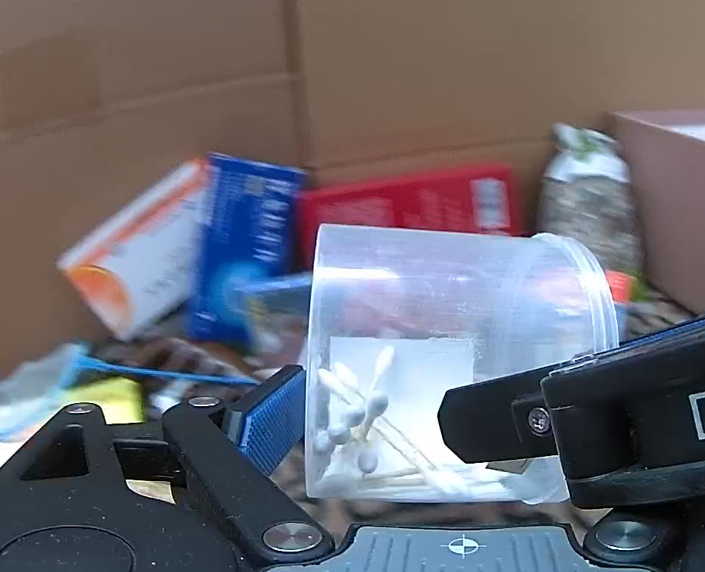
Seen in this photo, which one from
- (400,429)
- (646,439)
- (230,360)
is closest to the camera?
(646,439)

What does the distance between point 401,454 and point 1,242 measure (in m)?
0.325

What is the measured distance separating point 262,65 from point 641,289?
0.963ft

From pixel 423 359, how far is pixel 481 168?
0.817 feet

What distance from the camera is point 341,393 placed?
0.130m

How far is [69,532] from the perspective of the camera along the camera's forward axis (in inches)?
2.36

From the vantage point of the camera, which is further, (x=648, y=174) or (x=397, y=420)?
(x=648, y=174)

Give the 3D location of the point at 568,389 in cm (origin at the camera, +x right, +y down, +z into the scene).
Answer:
(2.5, 1.3, 6.4)

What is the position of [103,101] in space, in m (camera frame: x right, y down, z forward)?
(-0.159, -0.108, 0.315)

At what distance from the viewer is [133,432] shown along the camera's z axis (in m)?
0.096

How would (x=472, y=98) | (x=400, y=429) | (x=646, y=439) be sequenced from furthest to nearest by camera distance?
(x=472, y=98) → (x=400, y=429) → (x=646, y=439)

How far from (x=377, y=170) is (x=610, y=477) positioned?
326 mm

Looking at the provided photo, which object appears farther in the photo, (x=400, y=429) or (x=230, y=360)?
(x=230, y=360)

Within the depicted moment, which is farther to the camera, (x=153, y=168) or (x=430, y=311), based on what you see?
(x=153, y=168)

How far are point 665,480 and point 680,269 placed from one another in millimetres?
342

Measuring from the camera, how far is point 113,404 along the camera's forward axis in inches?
12.25

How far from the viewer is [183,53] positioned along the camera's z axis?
0.318 metres

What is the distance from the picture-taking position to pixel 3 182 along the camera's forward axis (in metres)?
0.314

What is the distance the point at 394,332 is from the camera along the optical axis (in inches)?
5.09

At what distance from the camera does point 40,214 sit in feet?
1.077

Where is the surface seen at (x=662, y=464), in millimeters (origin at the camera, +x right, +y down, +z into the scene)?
(36, 22, 58)

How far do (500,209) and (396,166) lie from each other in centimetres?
7.6

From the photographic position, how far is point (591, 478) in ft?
0.217
